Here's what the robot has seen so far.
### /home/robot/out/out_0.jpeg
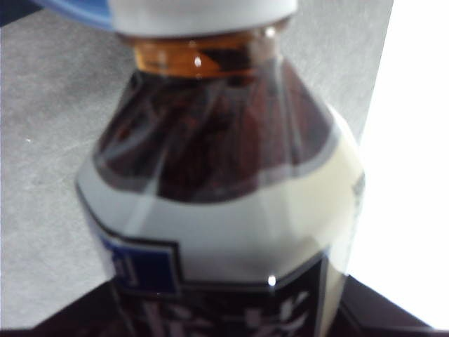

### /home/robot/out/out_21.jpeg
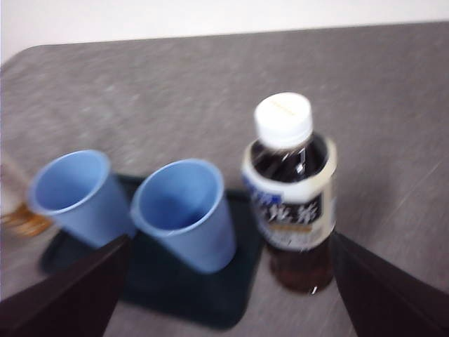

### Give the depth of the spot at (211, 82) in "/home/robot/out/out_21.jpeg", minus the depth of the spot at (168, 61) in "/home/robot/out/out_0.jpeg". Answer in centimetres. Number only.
35.0

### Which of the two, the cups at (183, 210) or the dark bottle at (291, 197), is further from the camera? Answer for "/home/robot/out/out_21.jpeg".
cups

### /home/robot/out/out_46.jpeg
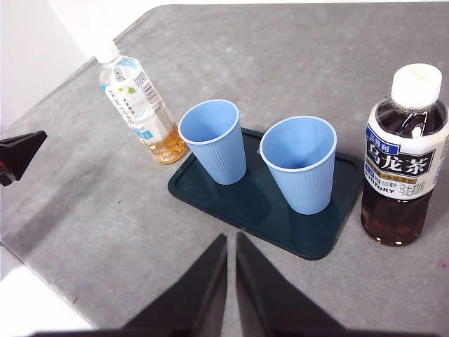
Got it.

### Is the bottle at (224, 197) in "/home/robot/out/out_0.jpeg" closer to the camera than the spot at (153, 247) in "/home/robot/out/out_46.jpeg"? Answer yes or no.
Yes.

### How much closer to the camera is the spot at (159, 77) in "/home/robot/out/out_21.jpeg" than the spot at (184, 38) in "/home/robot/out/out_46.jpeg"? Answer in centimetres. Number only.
17.5

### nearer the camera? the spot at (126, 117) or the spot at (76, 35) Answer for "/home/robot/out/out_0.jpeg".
spot at (76, 35)

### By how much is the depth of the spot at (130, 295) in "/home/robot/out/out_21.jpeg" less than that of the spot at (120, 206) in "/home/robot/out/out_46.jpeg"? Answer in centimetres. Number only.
16.8

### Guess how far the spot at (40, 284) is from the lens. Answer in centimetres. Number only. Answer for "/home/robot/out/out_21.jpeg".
8.5

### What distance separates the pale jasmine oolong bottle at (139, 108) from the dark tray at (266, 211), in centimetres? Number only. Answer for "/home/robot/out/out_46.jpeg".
23.0

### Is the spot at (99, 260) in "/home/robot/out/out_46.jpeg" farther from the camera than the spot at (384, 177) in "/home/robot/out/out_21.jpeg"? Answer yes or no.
Yes.

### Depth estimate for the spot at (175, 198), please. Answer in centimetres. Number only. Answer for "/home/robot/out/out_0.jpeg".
16.1

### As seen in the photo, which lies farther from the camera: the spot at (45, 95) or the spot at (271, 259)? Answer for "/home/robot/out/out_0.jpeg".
spot at (271, 259)

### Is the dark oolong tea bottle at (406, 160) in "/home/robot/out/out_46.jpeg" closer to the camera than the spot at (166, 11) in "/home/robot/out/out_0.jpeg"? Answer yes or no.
No.

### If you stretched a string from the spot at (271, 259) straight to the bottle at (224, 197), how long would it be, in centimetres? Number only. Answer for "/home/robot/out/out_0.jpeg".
7.1

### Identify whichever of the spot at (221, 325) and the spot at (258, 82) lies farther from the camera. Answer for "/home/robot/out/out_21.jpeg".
spot at (258, 82)

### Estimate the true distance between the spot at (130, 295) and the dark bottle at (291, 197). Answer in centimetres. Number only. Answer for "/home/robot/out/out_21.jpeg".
23.8

